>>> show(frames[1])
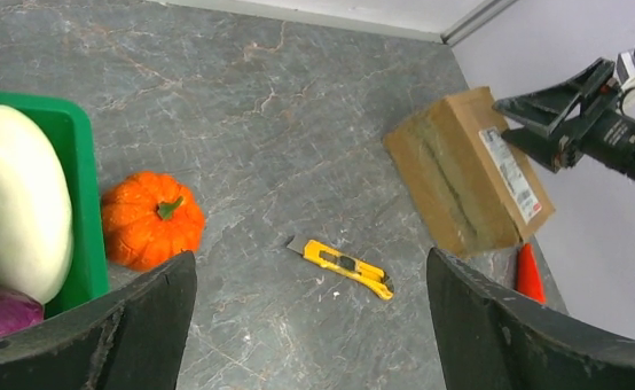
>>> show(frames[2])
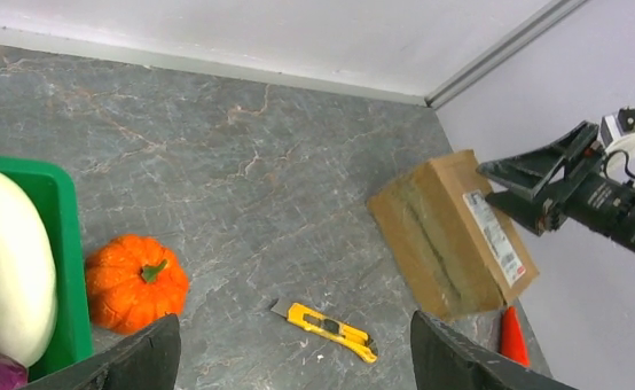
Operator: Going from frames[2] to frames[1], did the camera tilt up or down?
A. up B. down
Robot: B
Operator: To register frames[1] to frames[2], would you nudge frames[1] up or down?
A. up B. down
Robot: B
